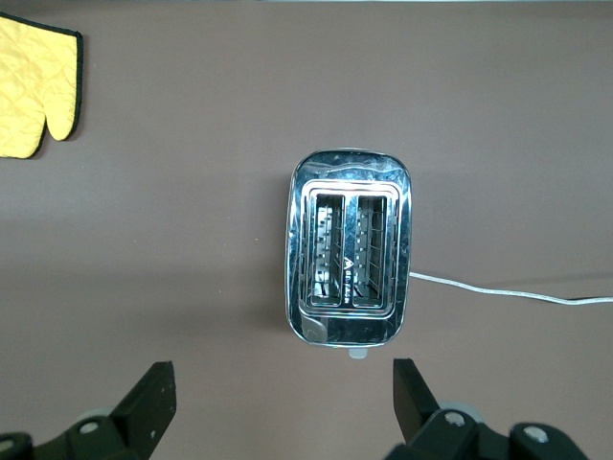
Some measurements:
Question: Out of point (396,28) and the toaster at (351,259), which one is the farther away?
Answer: Point (396,28).

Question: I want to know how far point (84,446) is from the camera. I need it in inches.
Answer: 3.8 in.

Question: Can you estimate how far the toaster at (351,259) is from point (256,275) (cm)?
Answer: 23.4 cm.

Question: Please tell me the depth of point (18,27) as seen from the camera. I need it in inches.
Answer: 23.7 in.

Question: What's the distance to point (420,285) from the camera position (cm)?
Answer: 64.5 cm.

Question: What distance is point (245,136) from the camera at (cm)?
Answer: 63.4 cm.

